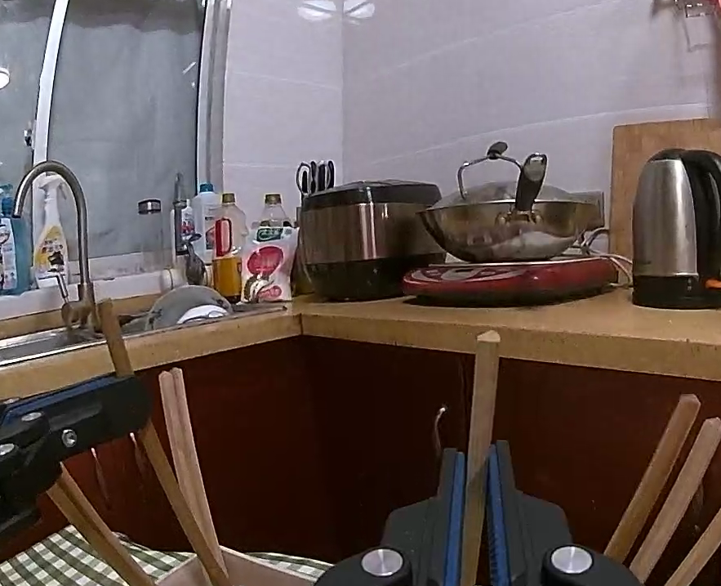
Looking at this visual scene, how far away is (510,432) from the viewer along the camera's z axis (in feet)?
1.93

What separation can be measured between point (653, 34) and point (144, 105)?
1456 mm

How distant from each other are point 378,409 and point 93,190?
1142 millimetres

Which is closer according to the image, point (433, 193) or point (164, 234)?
point (433, 193)

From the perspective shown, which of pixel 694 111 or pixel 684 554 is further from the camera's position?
pixel 694 111

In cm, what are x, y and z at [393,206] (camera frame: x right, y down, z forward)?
(6.2, -17.3, 99.8)

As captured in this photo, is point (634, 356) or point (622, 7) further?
point (622, 7)

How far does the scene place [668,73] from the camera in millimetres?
860

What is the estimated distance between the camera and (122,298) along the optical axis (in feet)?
3.98

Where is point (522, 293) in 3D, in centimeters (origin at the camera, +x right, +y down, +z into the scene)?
(23.8, -0.2, 71.6)

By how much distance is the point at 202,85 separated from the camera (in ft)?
4.90

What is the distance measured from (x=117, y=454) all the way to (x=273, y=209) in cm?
75.8

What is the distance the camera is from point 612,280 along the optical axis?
851mm

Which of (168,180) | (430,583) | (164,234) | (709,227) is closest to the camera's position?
(430,583)

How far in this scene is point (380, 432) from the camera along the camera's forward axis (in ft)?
2.60

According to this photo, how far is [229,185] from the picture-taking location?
4.734ft

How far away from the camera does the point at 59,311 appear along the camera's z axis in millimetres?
1113

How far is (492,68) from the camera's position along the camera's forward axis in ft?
3.96

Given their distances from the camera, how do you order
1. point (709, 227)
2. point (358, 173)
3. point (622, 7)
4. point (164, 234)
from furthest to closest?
1. point (358, 173)
2. point (164, 234)
3. point (622, 7)
4. point (709, 227)

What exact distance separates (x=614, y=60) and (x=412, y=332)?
80.9 centimetres

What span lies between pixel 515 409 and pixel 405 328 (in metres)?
0.20

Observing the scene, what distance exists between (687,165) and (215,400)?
2.665 ft

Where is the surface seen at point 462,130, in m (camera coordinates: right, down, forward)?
(0.262, -0.447, 1.302)
